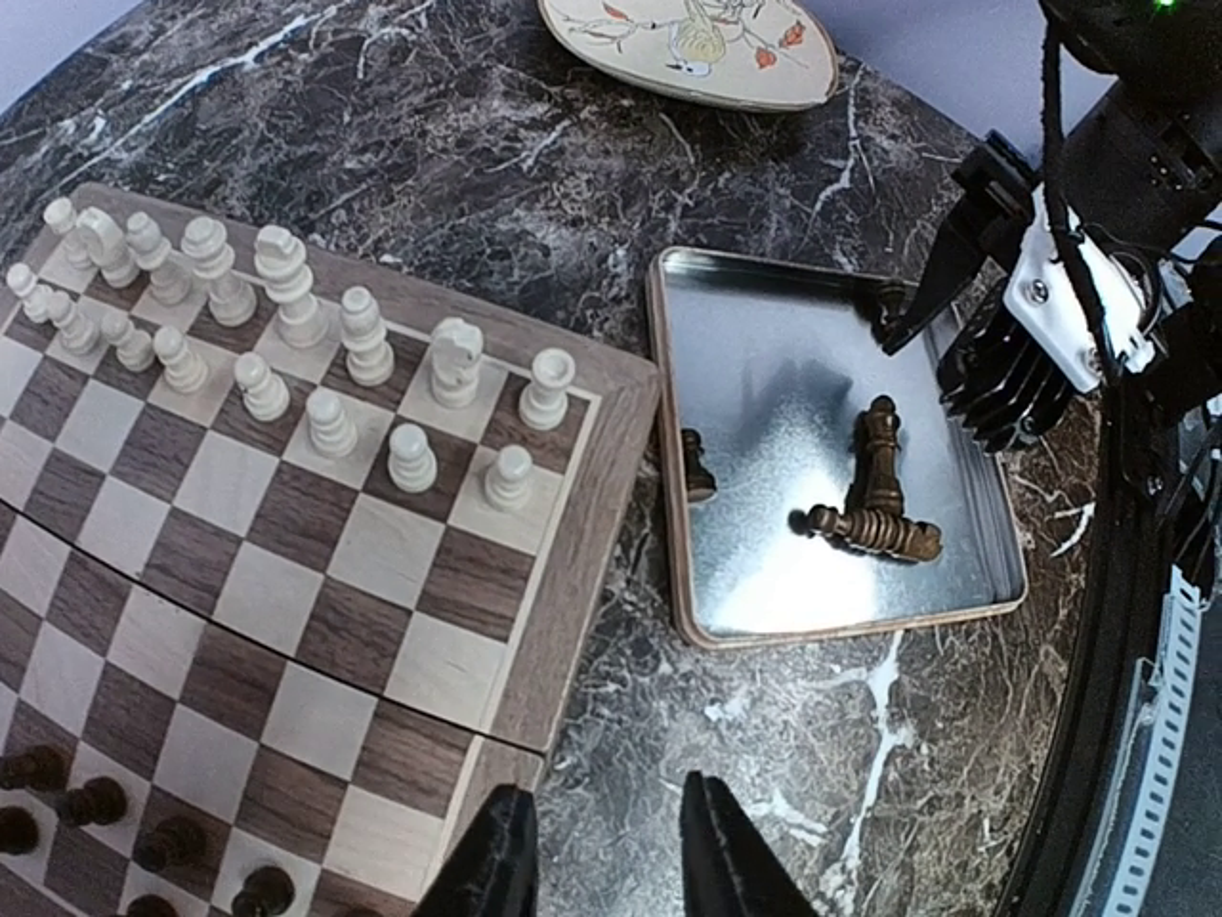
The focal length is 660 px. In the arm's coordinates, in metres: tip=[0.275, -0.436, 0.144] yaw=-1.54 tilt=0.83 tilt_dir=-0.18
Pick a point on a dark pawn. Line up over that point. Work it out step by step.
Dark pawn: at (270, 893)
Going straight down, the gripper lands at: (538, 764)
Offset right in the picture: about -0.081 m
Offset up in the picture: about -0.045 m
Picture right, in the arm's axes = (cos(yaw), sin(yaw)) = (cos(-1.54), sin(-1.54)) = (0.031, -1.000)
Picture up, in the arm's axes = (-sin(yaw), cos(yaw)) = (1.000, 0.031)
Move = offset right * picture right + offset up * picture up = -0.081 * (0.031, -1.000) + (-0.045) * (1.000, 0.031) = (-0.048, 0.080) m
Goal = tip + move = (0.275, -0.436) + (-0.048, 0.080) = (0.227, -0.356) m
Distance to move = sqrt((-0.048)^2 + 0.080^2) = 0.093 m
Lined up before moving (within 0.02 m)? 0.093 >= 0.02, so no
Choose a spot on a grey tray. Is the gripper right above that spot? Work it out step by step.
Grey tray: at (770, 358)
Going straight down, the gripper lands at: (538, 764)
Offset right in the picture: about 0.103 m
Offset up in the picture: about 0.163 m
Picture right, in the arm's axes = (cos(yaw), sin(yaw)) = (cos(-1.54), sin(-1.54)) = (0.031, -1.000)
Picture up, in the arm's axes = (-sin(yaw), cos(yaw)) = (1.000, 0.031)
Move = offset right * picture right + offset up * picture up = 0.103 * (0.031, -1.000) + 0.163 * (1.000, 0.031) = (0.166, -0.098) m
Goal = tip + move = (0.275, -0.436) + (0.166, -0.098) = (0.441, -0.534) m
Distance to move = sqrt(0.166^2 + (-0.098)^2) = 0.193 m
Lined up (within 0.02 m)? 0.193 >= 0.02, so no
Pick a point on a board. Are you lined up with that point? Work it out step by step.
Board: at (447, 606)
Going straight down, the gripper lands at: (538, 764)
Offset right in the picture: about -0.029 m
Offset up in the picture: about 0.049 m
Picture right, in the arm's axes = (cos(yaw), sin(yaw)) = (cos(-1.54), sin(-1.54)) = (0.031, -1.000)
Picture up, in the arm's axes = (-sin(yaw), cos(yaw)) = (1.000, 0.031)
Move = offset right * picture right + offset up * picture up = -0.029 * (0.031, -1.000) + 0.049 * (1.000, 0.031) = (0.048, 0.031) m
Goal = tip + move = (0.275, -0.436) + (0.048, 0.031) = (0.323, -0.405) m
Distance to move = sqrt(0.048^2 + 0.031^2) = 0.057 m
Lined up (within 0.02 m)? 0.057 >= 0.02, so no
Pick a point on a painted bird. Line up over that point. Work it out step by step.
Painted bird: at (697, 42)
Going straight down, the gripper lands at: (538, 764)
Offset right in the picture: about 0.090 m
Offset up in the picture: about 0.388 m
Picture right, in the arm's axes = (cos(yaw), sin(yaw)) = (cos(-1.54), sin(-1.54)) = (0.031, -1.000)
Picture up, in the arm's axes = (-sin(yaw), cos(yaw)) = (1.000, 0.031)
Move = offset right * picture right + offset up * picture up = 0.090 * (0.031, -1.000) + 0.388 * (1.000, 0.031) = (0.391, -0.078) m
Goal = tip + move = (0.275, -0.436) + (0.391, -0.078) = (0.666, -0.514) m
Distance to move = sqrt(0.391^2 + (-0.078)^2) = 0.399 m
Lined up before moving (within 0.02 m)? 0.399 >= 0.02, so no
